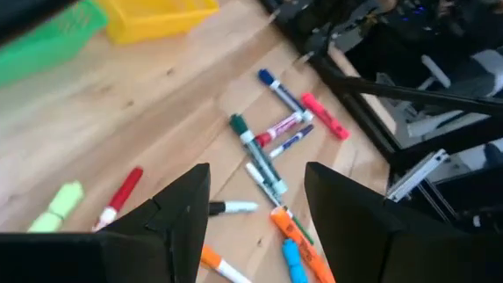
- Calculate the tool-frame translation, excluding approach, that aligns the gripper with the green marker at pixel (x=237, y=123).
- 0.7 centimeters to the left, then 6.9 centimeters down
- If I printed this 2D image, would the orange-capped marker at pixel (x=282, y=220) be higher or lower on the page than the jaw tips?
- Lower
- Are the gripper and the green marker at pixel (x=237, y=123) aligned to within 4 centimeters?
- No
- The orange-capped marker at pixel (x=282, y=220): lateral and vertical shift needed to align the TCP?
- 4.8 centimeters to the right, then 17.2 centimeters down
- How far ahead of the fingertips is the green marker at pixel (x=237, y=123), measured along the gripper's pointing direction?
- About 26.2 centimeters
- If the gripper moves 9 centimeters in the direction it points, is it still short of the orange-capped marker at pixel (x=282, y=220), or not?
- Yes
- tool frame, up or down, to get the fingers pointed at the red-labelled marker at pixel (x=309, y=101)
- Down
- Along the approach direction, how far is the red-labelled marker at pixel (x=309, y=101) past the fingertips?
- About 40.7 centimeters
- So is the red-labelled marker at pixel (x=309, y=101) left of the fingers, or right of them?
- Right
